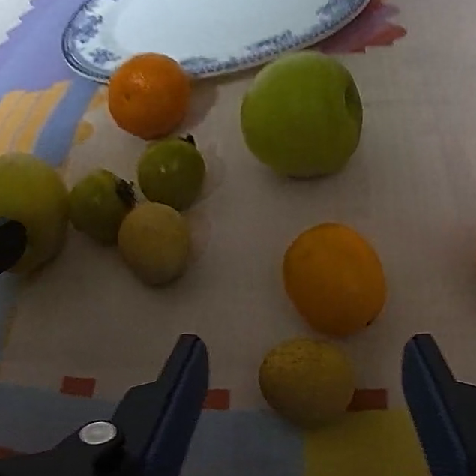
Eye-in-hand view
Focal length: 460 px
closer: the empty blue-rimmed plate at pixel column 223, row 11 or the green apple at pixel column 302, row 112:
green apple
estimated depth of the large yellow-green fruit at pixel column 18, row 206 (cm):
14.9
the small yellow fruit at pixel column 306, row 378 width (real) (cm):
2.8
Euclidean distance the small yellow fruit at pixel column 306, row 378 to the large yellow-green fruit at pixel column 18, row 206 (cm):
12.1
